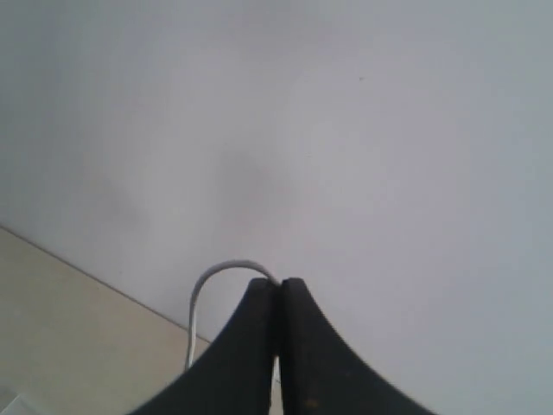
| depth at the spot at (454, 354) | 0.605 m. |
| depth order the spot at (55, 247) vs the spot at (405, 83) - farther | The spot at (55, 247). |
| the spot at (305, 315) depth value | 0.094 m. |
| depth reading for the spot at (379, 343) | 0.641 m. |
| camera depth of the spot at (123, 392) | 0.649 m. |
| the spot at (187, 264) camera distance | 0.689 m. |
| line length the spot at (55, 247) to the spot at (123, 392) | 0.288 m. |
